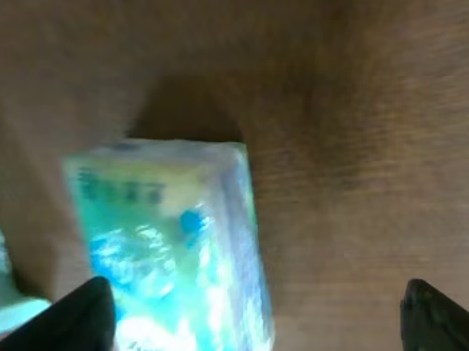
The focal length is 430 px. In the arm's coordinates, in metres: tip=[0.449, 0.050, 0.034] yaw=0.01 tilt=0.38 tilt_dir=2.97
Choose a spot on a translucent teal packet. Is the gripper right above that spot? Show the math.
Translucent teal packet: at (162, 196)
Spot straight below the gripper: (308, 209)
Offset right in the image ≈ -0.030 m
Offset up in the image ≈ 0.015 m
Image right, in the arm's axes = (cos(yaw), sin(yaw)) = (cos(0.01), sin(0.01)) = (1.000, 0.010)
Image up, in the arm's axes = (-sin(yaw), cos(yaw)) = (-0.010, 1.000)
Move = offset right × image right + offset up × image up = -0.030 × (1.000, 0.010) + 0.015 × (-0.010, 1.000) = (-0.030, 0.015) m
Target = tip + move = (0.449, 0.050) + (-0.030, 0.015) = (0.419, 0.065) m
Length of the move = √((-0.030)² + 0.015²) = 0.034 m
Lined up (within 0.02 m)? 0.034 ≥ 0.02, so no
